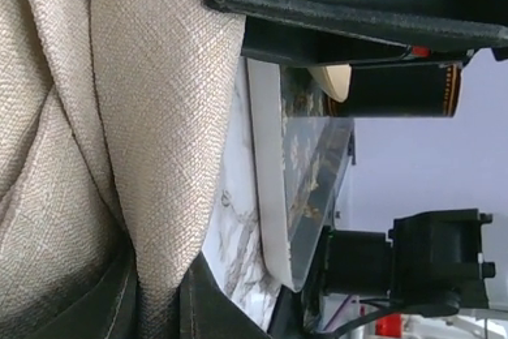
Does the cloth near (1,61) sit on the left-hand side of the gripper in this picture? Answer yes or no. yes
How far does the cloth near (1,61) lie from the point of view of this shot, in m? 0.107 m, roughly.
